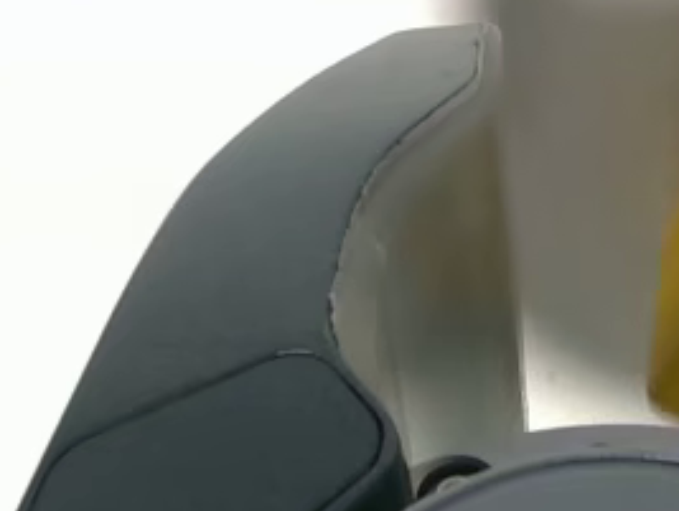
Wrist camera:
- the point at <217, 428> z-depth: 0.07 m
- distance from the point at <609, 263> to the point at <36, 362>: 0.13 m
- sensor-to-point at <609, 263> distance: 0.17 m
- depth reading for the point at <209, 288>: 0.08 m
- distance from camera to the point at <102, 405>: 0.08 m
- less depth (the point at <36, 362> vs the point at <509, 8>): The point at <509, 8>
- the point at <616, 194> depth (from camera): 0.16 m
